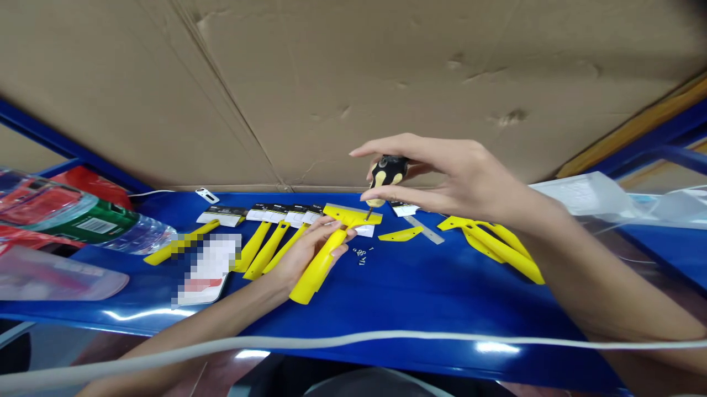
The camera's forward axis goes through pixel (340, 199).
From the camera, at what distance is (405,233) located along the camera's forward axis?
0.364 meters

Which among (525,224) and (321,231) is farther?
(321,231)

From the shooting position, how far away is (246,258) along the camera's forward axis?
33.9 cm

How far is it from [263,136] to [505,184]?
1.209 feet

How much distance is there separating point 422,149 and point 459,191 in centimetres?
5.3

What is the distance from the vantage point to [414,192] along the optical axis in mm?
155

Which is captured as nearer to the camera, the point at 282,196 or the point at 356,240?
the point at 356,240

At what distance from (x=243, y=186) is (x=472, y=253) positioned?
594mm

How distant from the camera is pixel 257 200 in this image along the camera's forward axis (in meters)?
0.521

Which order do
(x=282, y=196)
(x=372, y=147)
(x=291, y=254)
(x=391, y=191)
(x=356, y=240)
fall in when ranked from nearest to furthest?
1. (x=372, y=147)
2. (x=391, y=191)
3. (x=291, y=254)
4. (x=356, y=240)
5. (x=282, y=196)

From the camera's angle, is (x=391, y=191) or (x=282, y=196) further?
(x=282, y=196)

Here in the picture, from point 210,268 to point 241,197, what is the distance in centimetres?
25.7

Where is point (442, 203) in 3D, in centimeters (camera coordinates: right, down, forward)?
(8.7, 0.5, 14.8)

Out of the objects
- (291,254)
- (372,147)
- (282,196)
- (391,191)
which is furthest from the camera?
(282,196)

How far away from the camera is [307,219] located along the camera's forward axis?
386 mm

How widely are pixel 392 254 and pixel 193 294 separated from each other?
0.363 m

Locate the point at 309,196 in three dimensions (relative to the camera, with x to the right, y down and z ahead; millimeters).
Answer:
(-88, -11, 509)

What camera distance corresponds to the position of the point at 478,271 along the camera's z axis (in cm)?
30.0

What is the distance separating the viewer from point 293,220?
1.284 ft

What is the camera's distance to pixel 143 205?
0.541 meters

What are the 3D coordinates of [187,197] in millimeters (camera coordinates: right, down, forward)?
(-479, -7, 549)

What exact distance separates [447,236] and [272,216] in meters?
0.387

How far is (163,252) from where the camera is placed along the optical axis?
352 millimetres
